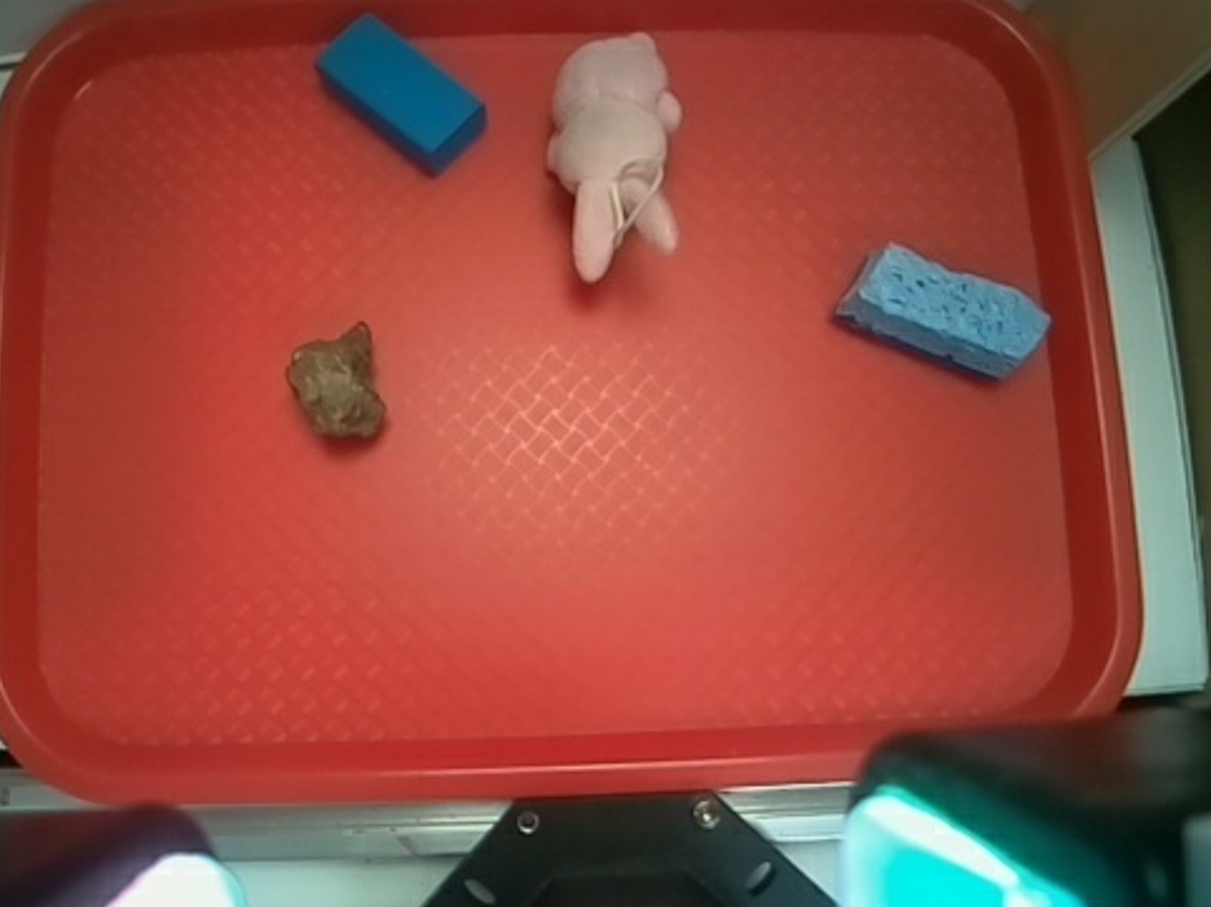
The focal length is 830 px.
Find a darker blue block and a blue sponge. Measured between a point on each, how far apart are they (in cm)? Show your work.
Darker blue block: at (398, 91), depth ≈ 30.5 cm
Blue sponge: at (943, 310), depth ≈ 29.4 cm
Gap across the image ≈ 21.7 cm
Depth gap = 30.5 − 29.4 = 1.1 cm
Straight-line distance = √(gap across the image² + depth gap²) = √(21.7² + 1.1²) = 21.7 cm
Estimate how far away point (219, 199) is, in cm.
31.3
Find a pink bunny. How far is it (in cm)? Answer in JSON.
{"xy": [611, 144], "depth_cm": 28.6}
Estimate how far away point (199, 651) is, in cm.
29.8
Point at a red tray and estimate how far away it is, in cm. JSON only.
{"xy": [543, 729], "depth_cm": 29.9}
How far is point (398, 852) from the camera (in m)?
0.301
